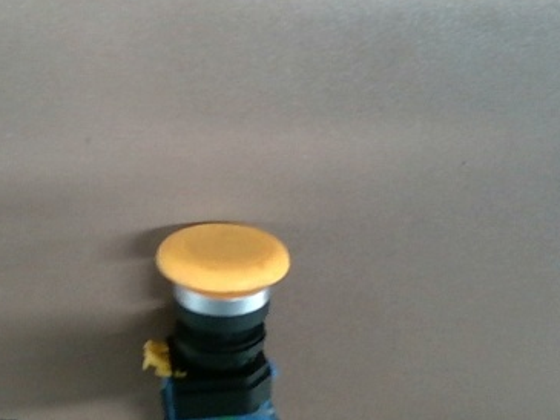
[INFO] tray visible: 0
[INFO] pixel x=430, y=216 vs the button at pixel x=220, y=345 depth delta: 1.4 inches
